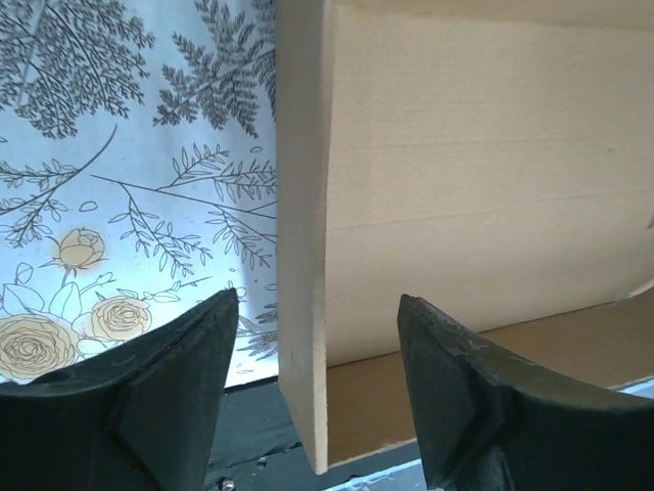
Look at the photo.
Operator: What depth does the camera see the spot at (7, 288) at?
Robot: about 17.9 centimeters
Operator: Is it the spot at (66, 123) or the spot at (282, 456) that's farther from the camera?
Robot: the spot at (282, 456)
Operator: Is the camera closer to the spot at (342, 98) than to the spot at (367, 367)?
Robot: yes
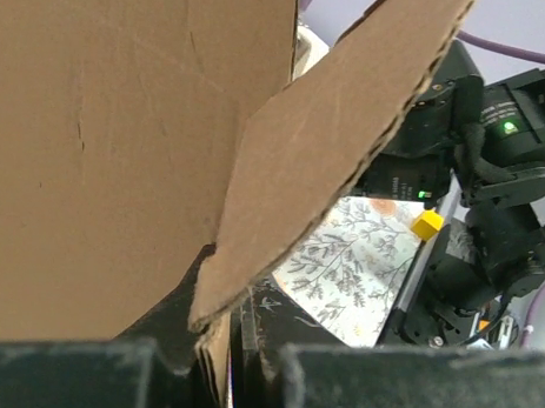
Operator: What depth does the camera see the spot at (184, 191) at?
Robot: about 13.8 centimeters
Operator: Is it the spot at (504, 201) or the spot at (358, 333) that's farther from the camera?
Robot: the spot at (358, 333)
Operator: Is the camera closer to the spot at (179, 338) than to the spot at (291, 271)?
Robot: yes
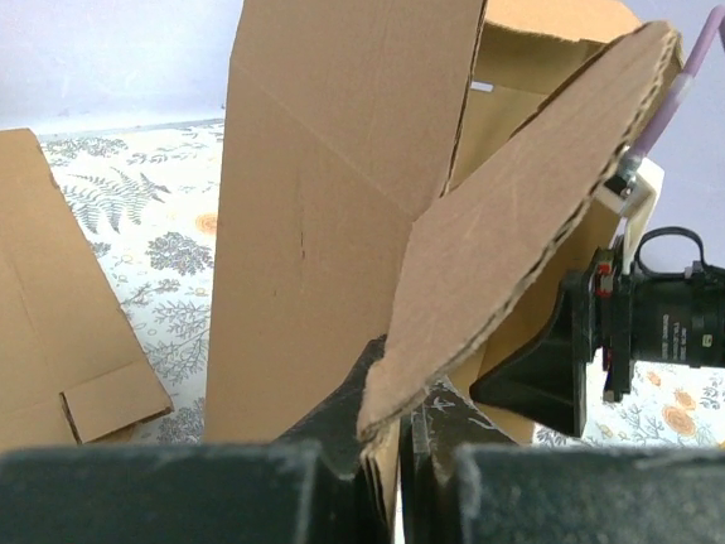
Operator: What depth does the camera see the spot at (98, 290) at?
Robot: about 45.8 centimeters
Operator: Is it the spot at (100, 171) or the spot at (53, 301) that's farther from the camera?
Robot: the spot at (100, 171)
Operator: Is the camera closer to the spot at (573, 425) than to the spot at (198, 419)?
Robot: yes
